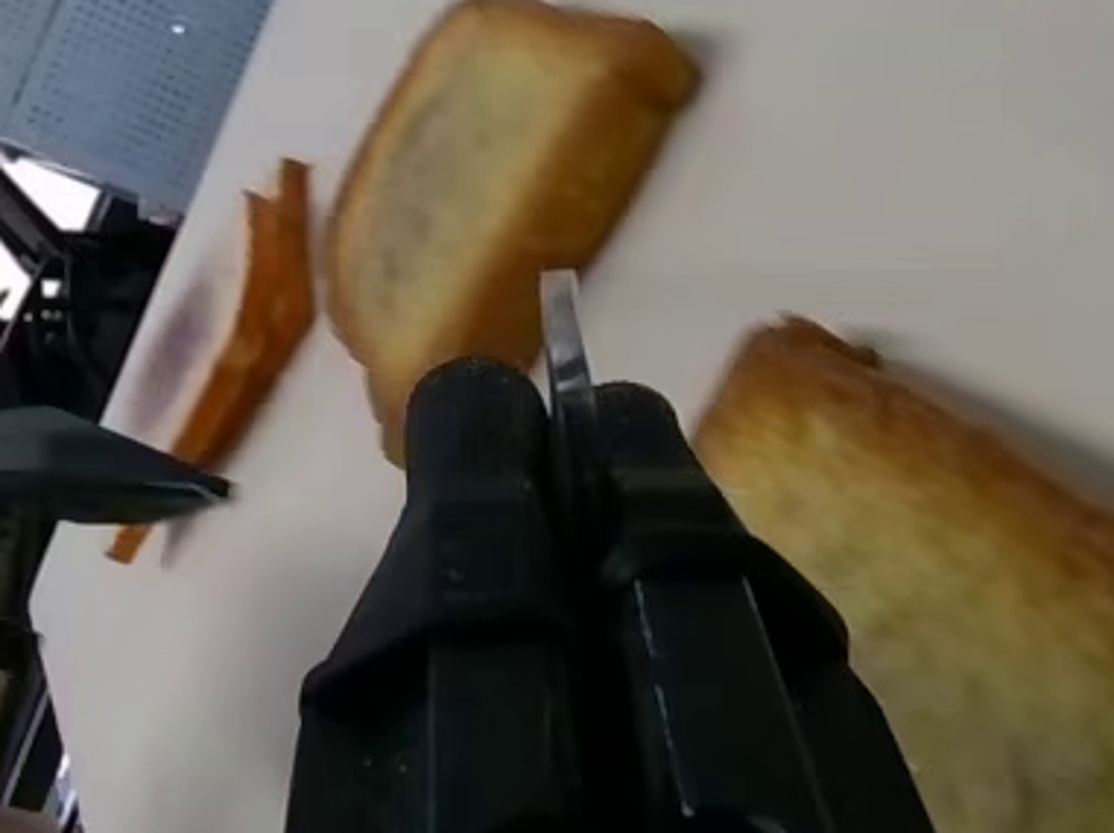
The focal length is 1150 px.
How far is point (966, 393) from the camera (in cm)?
18.0
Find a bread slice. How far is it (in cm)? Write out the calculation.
Pixel: (516, 135)
Endpoints: (369, 381), (590, 13)
Size in the image = sqrt((590 - 369)**2 + (381 - 13)**2) = 429 px
Actual size ~ 10.9 cm
Depth = focal length * actual size / size in the image = 1150 * 10.9 / 429 = 29.2 cm
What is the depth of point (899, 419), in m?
0.16
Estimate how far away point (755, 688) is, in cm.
6.2
